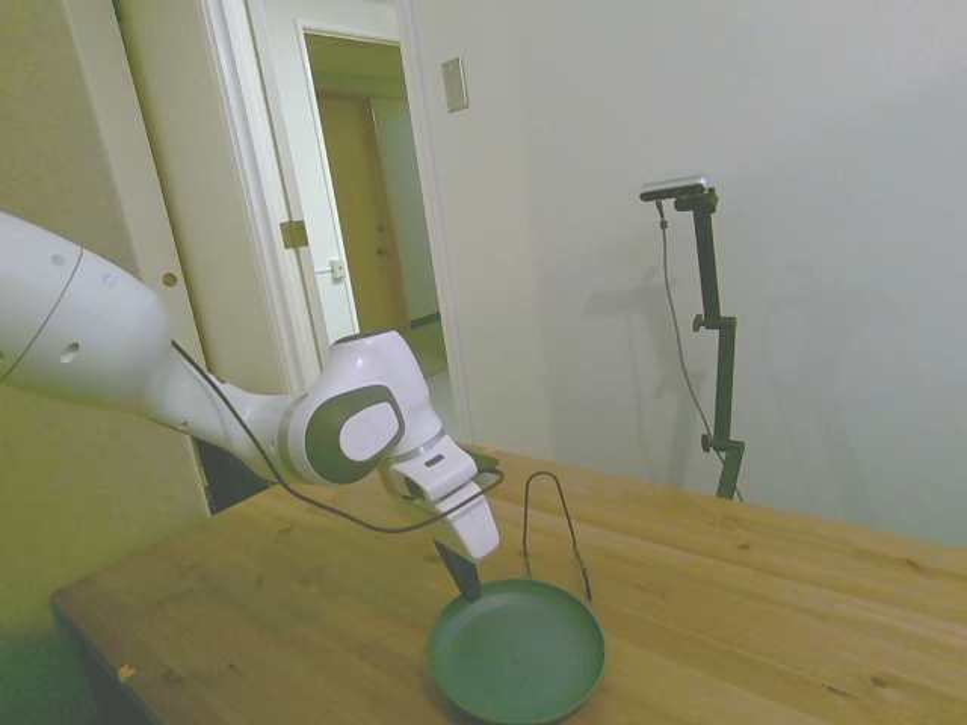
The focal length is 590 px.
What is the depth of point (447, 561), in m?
0.707
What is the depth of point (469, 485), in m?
0.615
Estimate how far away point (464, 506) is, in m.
0.600
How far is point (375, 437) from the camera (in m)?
0.566
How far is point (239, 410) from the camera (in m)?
0.601
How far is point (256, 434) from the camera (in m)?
0.598
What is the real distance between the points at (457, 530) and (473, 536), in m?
0.020
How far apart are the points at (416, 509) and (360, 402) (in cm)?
19.6
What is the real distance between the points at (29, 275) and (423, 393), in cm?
35.6
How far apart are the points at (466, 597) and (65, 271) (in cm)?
53.6
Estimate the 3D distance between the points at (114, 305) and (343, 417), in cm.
20.7
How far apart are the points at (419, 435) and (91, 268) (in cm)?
33.2
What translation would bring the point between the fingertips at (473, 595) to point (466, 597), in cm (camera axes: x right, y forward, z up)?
-0.9, -0.9, 0.2
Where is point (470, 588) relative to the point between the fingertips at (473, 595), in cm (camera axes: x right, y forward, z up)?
-0.3, -1.6, 1.5
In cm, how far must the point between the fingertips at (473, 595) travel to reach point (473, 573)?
3.8
